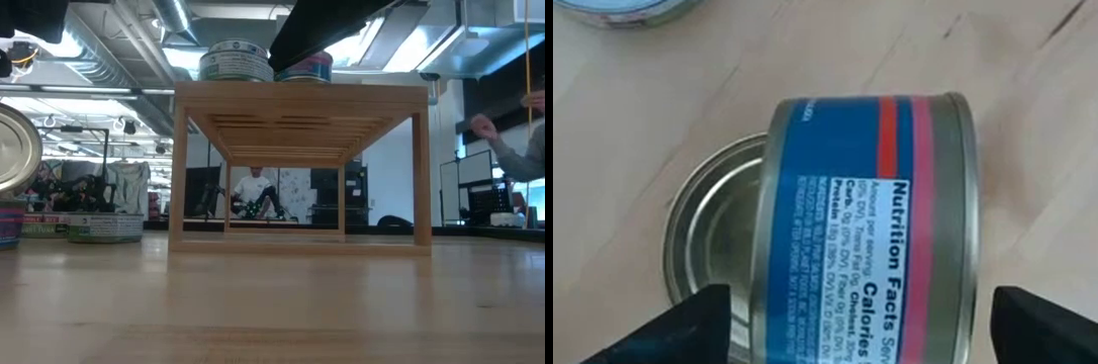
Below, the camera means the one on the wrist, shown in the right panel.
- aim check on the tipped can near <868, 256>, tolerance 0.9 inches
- Yes.
